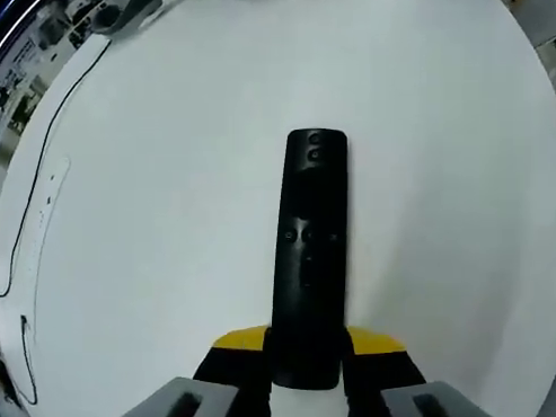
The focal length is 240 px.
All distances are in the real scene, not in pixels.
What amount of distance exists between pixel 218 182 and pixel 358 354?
13.4cm

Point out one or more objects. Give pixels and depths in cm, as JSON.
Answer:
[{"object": "white desk", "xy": [444, 145], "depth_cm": 14.0}, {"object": "long black plastic remote control", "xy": [309, 258], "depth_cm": 11.3}]

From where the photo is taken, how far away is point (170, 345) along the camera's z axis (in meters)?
0.136

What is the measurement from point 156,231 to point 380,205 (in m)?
0.157

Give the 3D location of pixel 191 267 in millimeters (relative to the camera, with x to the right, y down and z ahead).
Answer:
(-59, 39, 148)

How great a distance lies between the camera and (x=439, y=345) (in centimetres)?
10.5

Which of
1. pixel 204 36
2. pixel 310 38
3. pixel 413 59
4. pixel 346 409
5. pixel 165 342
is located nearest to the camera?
pixel 346 409

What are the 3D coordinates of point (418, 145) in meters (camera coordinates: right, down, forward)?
(0.099, -0.045, 0.143)

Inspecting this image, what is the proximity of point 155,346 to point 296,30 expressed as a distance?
313mm

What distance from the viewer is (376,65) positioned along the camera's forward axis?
171 millimetres

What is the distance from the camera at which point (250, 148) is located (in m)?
0.164

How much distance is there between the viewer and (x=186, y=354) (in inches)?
5.20

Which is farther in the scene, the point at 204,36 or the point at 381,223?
the point at 204,36

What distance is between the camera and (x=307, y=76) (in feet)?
0.581

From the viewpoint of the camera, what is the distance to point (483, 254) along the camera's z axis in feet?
0.374

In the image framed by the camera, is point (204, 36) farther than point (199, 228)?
Yes

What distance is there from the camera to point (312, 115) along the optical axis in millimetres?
164

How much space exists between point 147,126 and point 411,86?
0.791ft
